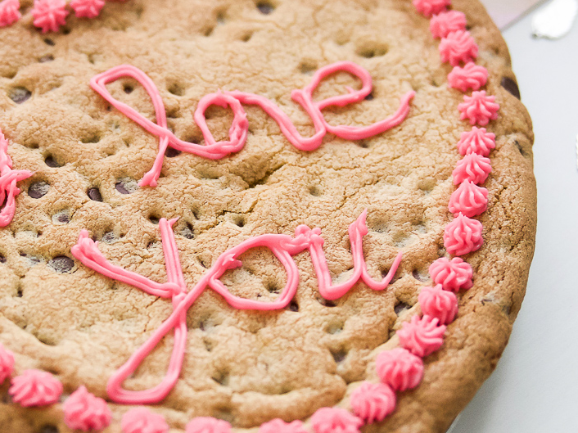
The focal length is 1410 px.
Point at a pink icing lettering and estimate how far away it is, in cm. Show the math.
Position in the image: (241, 118)
Edges: (107, 103), (408, 108)
Size in the image = √((408 - 107)² + (108 - 103)²) = 301 px
Real size ≈ 11.6 cm
Distance from the camera = focal length × real size / size in the image = 1410 × 11.6 / 301 = 54.3 cm
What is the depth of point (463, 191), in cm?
51.4
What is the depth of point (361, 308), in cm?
49.2
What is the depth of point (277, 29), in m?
0.570
